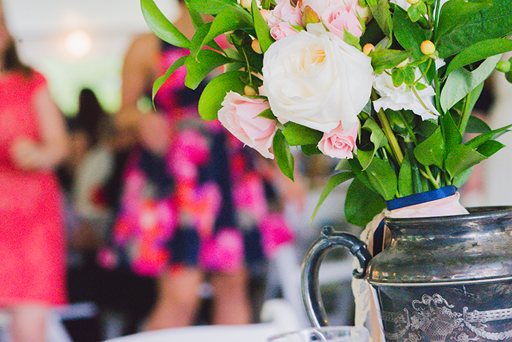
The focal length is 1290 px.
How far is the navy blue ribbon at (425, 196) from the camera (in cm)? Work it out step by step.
Opposite edges: (386, 206), (457, 189)
Actual size ≈ 6.7 cm
Apparent size = √((457 - 386)² + (206 - 189)²) = 73 px
Distance = focal length × actual size / apparent size = 1290 × 6.7 / 73 = 118.4 cm
